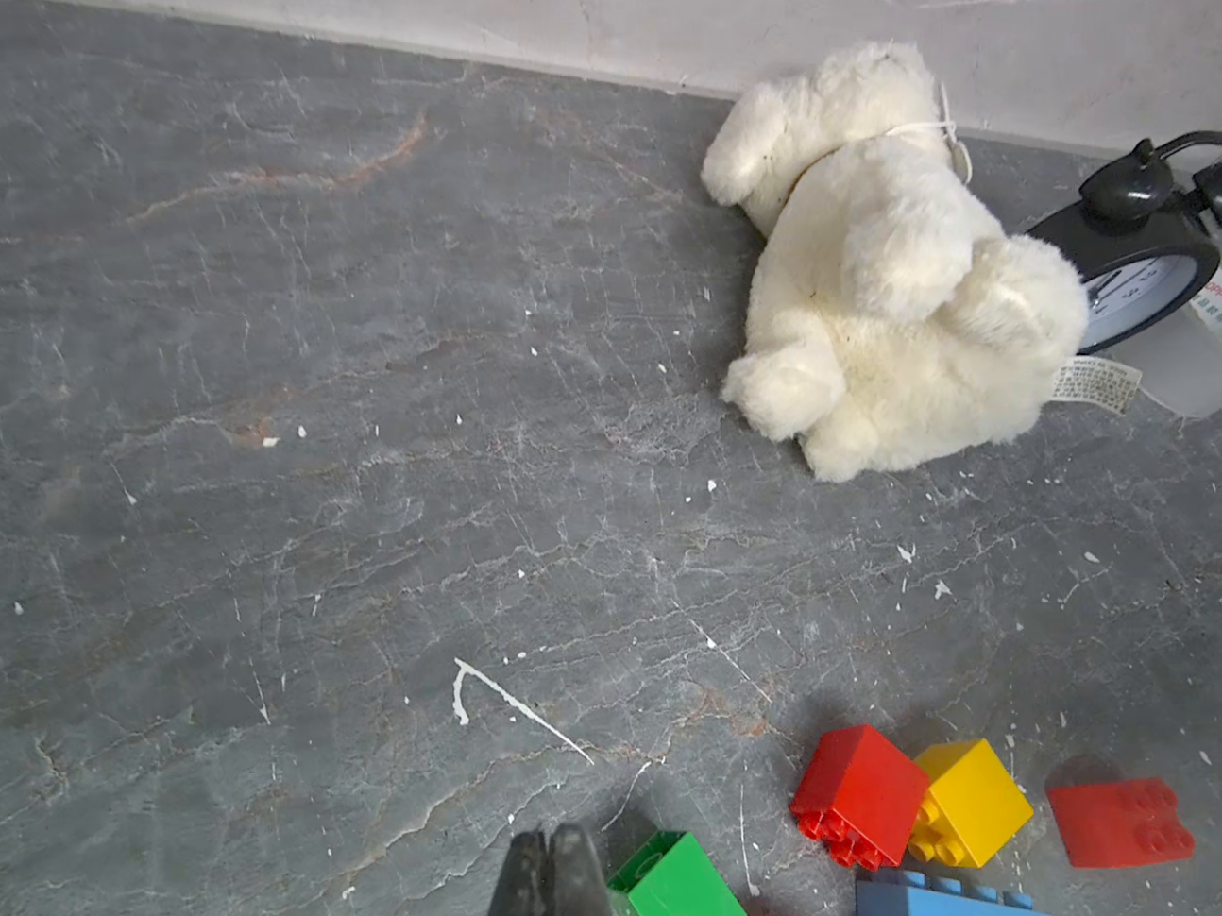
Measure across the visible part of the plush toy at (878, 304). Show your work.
True span ≈ 22.5 cm
Opposite edges: (735, 105), (978, 443)
Span in pixels = √((978 - 735)² + (443 - 105)²) = 416 px
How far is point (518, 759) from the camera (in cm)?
26.0
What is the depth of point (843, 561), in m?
0.331
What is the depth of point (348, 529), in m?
0.283
